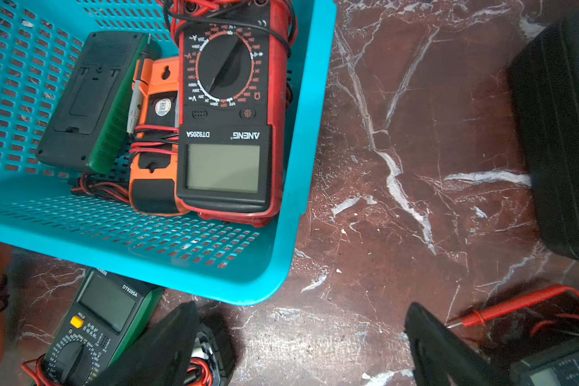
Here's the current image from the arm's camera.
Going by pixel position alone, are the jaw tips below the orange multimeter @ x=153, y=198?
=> yes
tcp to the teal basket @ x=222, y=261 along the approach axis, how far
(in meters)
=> ~0.064m
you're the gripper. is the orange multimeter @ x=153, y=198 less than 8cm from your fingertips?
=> no
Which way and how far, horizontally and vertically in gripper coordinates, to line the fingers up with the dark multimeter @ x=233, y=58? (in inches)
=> left 2.0in, then up 3.9in
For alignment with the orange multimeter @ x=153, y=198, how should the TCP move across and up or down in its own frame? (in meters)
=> left 0.151m, then down 0.020m
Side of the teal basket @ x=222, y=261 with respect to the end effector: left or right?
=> left
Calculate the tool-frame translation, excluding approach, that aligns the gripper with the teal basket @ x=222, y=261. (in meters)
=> left 0.059m, then down 0.034m
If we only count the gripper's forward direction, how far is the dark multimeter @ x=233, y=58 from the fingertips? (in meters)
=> ~0.124m
